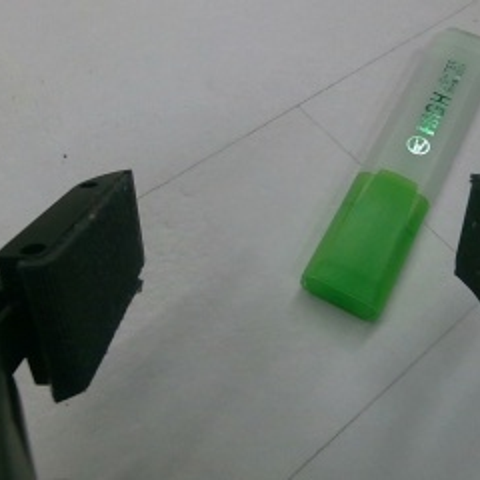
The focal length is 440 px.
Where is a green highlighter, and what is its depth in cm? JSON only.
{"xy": [355, 265], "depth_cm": 12.4}
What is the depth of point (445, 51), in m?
0.164
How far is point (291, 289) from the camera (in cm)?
13.1
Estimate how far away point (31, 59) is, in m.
0.175
